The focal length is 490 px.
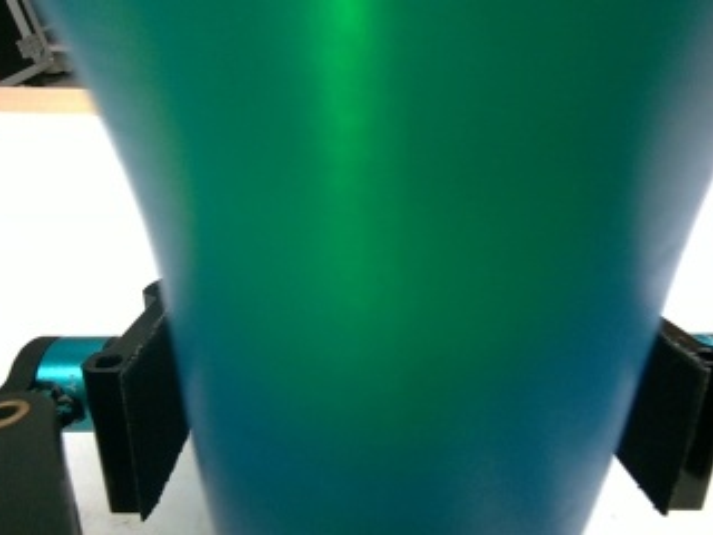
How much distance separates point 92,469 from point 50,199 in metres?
0.16

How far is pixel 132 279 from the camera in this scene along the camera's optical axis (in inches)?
7.77

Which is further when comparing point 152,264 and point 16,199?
point 16,199

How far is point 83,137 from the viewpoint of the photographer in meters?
0.30

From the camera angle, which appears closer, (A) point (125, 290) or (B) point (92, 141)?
(A) point (125, 290)

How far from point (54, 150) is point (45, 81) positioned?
8.433ft

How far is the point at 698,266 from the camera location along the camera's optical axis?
19.9cm

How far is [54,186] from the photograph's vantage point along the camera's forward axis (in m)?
0.25

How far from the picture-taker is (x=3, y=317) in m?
0.18

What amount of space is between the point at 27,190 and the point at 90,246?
0.07m

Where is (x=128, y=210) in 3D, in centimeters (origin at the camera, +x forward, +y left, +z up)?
(23.5, 11.4, 2.8)

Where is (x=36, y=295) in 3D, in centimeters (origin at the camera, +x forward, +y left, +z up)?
(19.0, 13.1, -1.1)

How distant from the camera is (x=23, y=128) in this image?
0.31 m

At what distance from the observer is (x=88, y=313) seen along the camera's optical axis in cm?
18.3

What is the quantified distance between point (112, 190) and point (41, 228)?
0.130 ft

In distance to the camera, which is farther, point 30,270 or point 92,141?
point 92,141

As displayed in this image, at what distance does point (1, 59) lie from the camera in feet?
6.55
